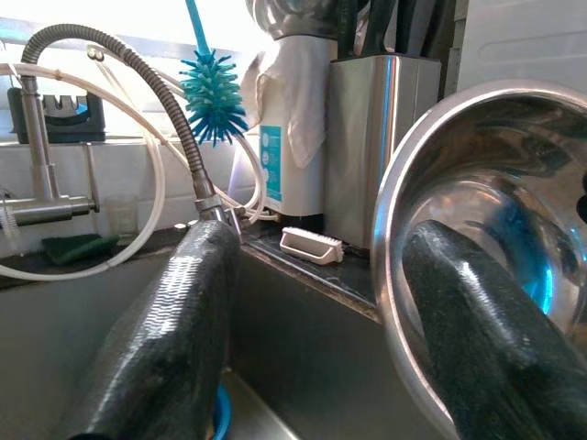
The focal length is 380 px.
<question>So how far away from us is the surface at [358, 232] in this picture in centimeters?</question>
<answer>Depth: 45 cm.</answer>
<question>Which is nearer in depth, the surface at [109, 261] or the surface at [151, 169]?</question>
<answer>Looks like the surface at [109, 261].</answer>
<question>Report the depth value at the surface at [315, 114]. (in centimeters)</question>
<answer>Approximately 46 cm.</answer>
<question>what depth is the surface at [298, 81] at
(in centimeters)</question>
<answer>Estimated at 45 cm.</answer>
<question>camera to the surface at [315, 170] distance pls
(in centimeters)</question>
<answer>It's 48 cm away.</answer>
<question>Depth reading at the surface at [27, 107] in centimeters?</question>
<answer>It's roughly 37 cm from the lens.</answer>
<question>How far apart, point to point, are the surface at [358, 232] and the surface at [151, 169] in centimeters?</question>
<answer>Straight line: 29 cm.</answer>
